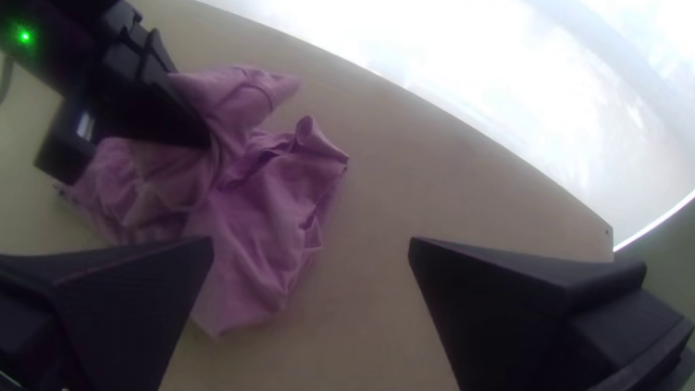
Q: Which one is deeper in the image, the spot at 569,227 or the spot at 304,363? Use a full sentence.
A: In this photo, of the spot at 304,363 and the spot at 569,227, the more distant one is the spot at 569,227.
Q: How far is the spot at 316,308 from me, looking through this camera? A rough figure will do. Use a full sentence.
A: In camera coordinates, the spot at 316,308 has a depth of 10in.
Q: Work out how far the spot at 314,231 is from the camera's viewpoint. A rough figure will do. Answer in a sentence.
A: The distance from the camera to the spot at 314,231 comes out to 11in.
